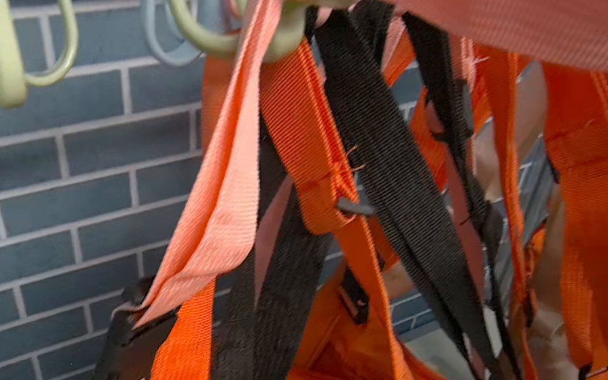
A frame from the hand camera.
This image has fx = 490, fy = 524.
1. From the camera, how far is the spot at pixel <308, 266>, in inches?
10.8in
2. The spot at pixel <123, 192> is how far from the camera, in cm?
44.1cm
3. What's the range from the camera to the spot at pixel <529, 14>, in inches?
6.0in
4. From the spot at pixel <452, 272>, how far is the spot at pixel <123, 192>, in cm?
29.9cm
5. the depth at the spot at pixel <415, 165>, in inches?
10.0in
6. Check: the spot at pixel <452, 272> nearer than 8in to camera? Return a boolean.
false
